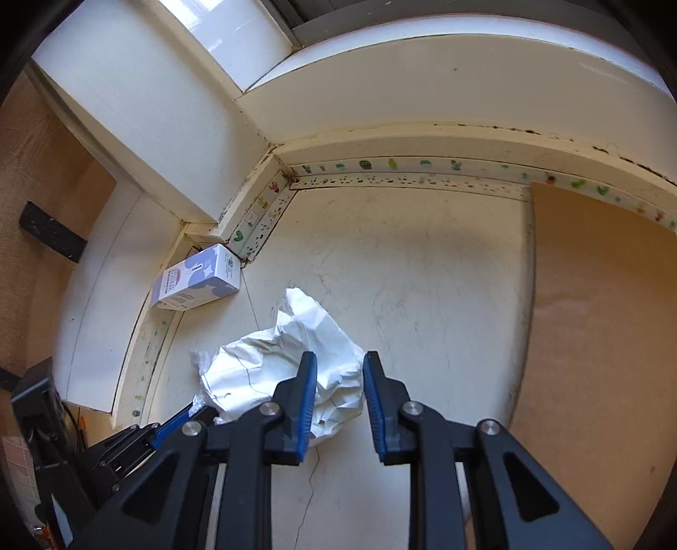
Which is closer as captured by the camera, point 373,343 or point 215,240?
point 373,343

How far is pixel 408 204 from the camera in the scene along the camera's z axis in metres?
0.187

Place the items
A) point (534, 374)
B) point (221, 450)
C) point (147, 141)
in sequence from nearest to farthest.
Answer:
point (221, 450) → point (534, 374) → point (147, 141)

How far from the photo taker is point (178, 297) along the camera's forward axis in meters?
0.220

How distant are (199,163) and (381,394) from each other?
0.229 meters

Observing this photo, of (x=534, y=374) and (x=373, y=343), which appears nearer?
(x=534, y=374)

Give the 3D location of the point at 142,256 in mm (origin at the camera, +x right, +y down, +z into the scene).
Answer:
(-223, -39, 231)

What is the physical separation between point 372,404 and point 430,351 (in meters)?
0.066

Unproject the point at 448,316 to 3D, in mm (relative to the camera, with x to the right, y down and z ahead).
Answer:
(64, 15, 142)

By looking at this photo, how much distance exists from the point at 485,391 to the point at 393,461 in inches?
3.20

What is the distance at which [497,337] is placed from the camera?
0.407 feet

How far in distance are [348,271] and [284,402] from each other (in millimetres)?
119

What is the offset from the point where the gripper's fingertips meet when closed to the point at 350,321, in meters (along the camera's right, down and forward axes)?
(0.006, -0.016, 0.039)

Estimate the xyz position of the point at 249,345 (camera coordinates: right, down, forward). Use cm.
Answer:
(-4.5, 2.8, 12.4)

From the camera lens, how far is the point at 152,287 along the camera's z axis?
246 millimetres

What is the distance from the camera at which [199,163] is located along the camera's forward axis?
0.187 metres

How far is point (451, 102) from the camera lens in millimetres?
131

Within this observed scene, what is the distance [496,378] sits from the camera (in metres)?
0.115

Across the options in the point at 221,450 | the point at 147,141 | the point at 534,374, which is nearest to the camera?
the point at 221,450

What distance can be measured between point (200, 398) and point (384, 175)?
23.9cm

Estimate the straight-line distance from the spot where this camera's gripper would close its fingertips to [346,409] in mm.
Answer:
25

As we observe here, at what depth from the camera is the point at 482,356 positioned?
12.4 cm

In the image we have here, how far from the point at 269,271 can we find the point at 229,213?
7.0 centimetres

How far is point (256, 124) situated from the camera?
214 mm

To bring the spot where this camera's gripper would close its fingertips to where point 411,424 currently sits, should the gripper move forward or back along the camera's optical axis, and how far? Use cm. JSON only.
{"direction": "back", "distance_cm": 5.9}

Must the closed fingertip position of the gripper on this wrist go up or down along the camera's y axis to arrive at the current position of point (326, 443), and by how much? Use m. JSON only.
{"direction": "down", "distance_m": 0.058}

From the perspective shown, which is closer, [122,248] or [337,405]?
[337,405]
